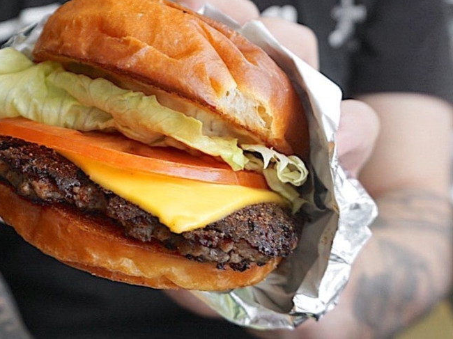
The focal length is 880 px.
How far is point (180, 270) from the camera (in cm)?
31.1
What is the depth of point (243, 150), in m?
0.317
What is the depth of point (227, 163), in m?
0.312
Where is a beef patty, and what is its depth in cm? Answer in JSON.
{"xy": [135, 222], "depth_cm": 30.1}
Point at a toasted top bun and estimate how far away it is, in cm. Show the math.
Location: (179, 64)
Edges: (56, 12), (306, 122)
Size in pixels = sqrt((306 - 56)^2 + (122 - 12)^2) = 273 px
Real size: about 9.6 cm
Depth = focal length * real size / size in pixels = 880 * 9.6 / 273 = 30.9 cm
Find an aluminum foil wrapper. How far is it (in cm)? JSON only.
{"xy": [323, 194], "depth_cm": 33.8}
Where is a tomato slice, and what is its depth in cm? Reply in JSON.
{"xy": [128, 152], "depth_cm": 30.7}
